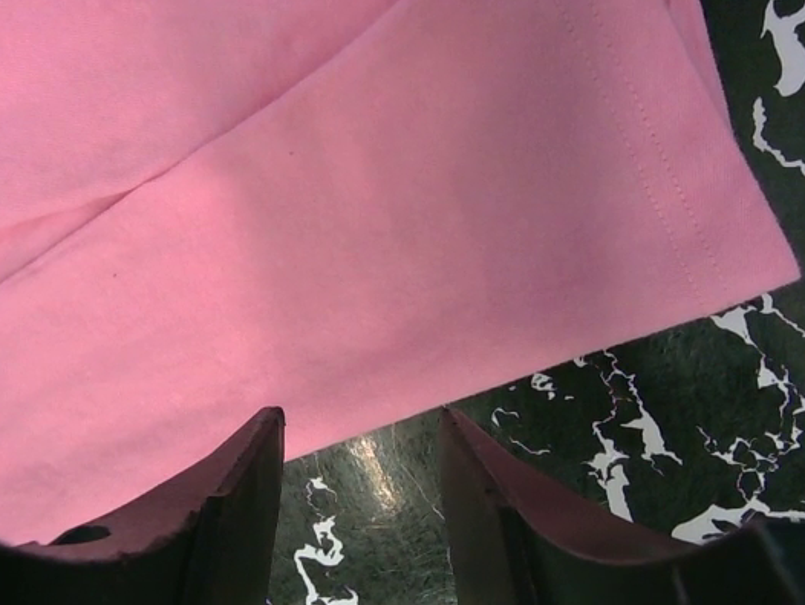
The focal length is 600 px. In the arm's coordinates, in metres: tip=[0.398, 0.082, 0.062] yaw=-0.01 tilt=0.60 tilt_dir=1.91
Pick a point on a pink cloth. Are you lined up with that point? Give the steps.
Pink cloth: at (181, 201)
Spot straight below the gripper: (394, 359)
Offset right in the image ≈ -0.067 m
Offset up in the image ≈ 0.050 m
Image right, in the arm's axes = (cos(yaw), sin(yaw)) = (cos(-0.01), sin(-0.01)) = (1.000, -0.010)
Image up, in the arm's axes = (-sin(yaw), cos(yaw)) = (0.010, 1.000)
Move = offset right × image right + offset up × image up = -0.067 × (1.000, -0.010) + 0.050 × (0.010, 1.000) = (-0.067, 0.051) m
Goal = tip + move = (0.398, 0.082) + (-0.067, 0.051) = (0.331, 0.133) m
Distance to move = √((-0.067)² + 0.051²) = 0.084 m
Lined up (within 0.02 m)? 0.084 ≥ 0.02, so no
